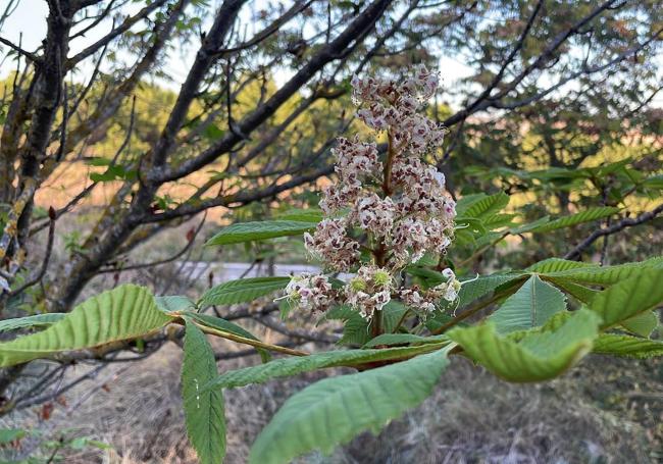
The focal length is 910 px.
Give the depth of the flower stalk relative to the camera. Measure in m. Answer in JSON.
Answer: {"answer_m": 0.558}
How far into the scene is the green leaflet at (314, 364), counting from the camera? Measure in m. Answer in JSON.
Answer: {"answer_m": 0.433}
What distance separates the leaf stem at (250, 341) from the camera? Measure in m. Answer in JSON.
Answer: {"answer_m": 0.520}
Tell me the distance from the viewpoint to the surface at (424, 132). Measure in m. Answer in JSON.
Answer: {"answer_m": 0.567}
what is distance between the flower stalk at (384, 207) and the surface at (511, 354)
Measure in m. Answer in JSON.
Answer: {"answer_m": 0.197}
